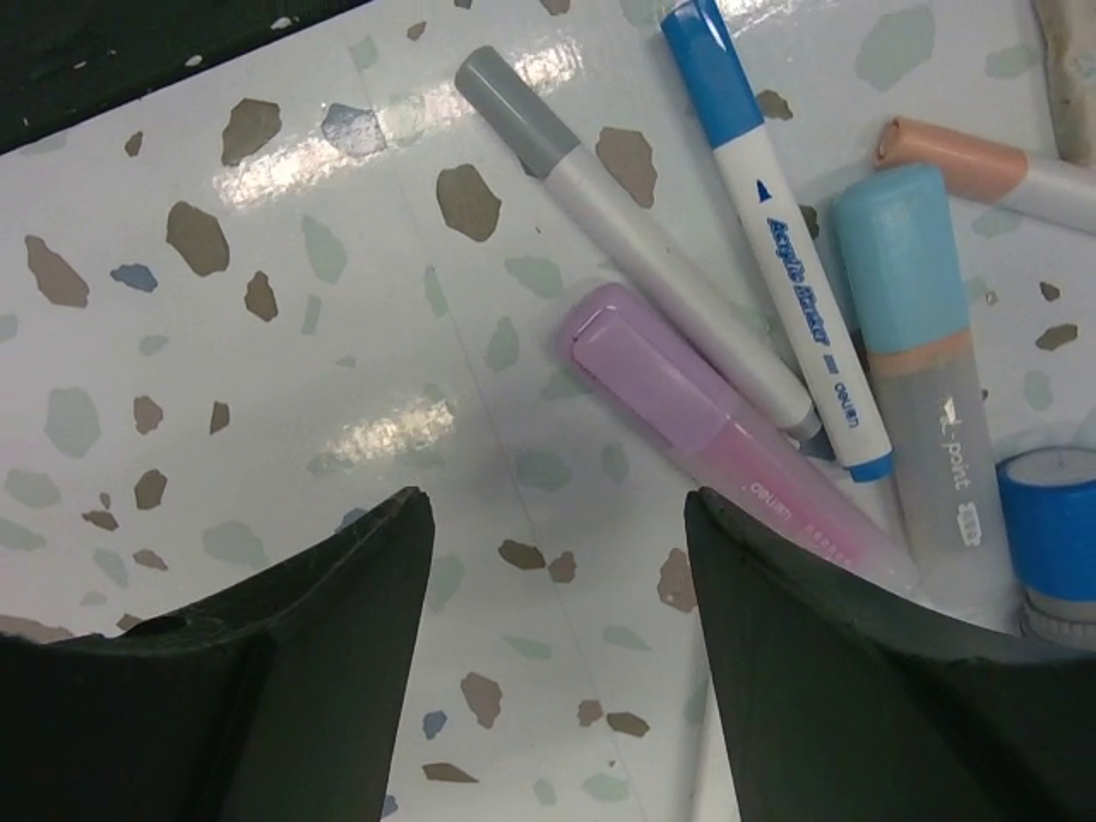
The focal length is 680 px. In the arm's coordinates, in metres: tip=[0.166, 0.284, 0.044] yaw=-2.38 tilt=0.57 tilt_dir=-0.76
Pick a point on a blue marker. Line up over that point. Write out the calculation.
Blue marker: at (694, 29)
Spot straight below the gripper: (561, 445)
Offset right in the image ≈ 0.029 m
Offset up in the image ≈ 0.099 m
Image right, in the arm's axes = (cos(yaw), sin(yaw)) = (cos(-2.38), sin(-2.38)) = (-0.724, -0.690)
Image up, in the arm's axes = (-sin(yaw), cos(yaw)) = (0.690, -0.724)
Move = offset right · image right + offset up · image up = 0.029 · (-0.724, -0.690) + 0.099 · (0.690, -0.724) = (0.047, -0.092) m
New position = tip + move = (0.166, 0.284) + (0.047, -0.092) = (0.213, 0.192) m
Distance to move = √(0.047² + (-0.092)²) = 0.103 m
Lined up before moving (within 0.02 m)? 0.103 ≥ 0.02, so no
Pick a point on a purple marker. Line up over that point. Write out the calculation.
Purple marker: at (613, 338)
Spot straight below the gripper: (561, 445)
Offset right in the image ≈ 0.013 m
Offset up in the image ≈ 0.033 m
Image right, in the arm's axes = (cos(yaw), sin(yaw)) = (cos(-2.38), sin(-2.38)) = (-0.724, -0.690)
Image up, in the arm's axes = (-sin(yaw), cos(yaw)) = (0.690, -0.724)
Move = offset right · image right + offset up · image up = 0.013 · (-0.724, -0.690) + 0.033 · (0.690, -0.724) = (0.013, -0.033) m
New position = tip + move = (0.166, 0.284) + (0.013, -0.033) = (0.179, 0.251) m
Distance to move = √(0.013² + (-0.033)²) = 0.035 m
Lined up before moving (within 0.02 m)? 0.035 ≥ 0.02, so no
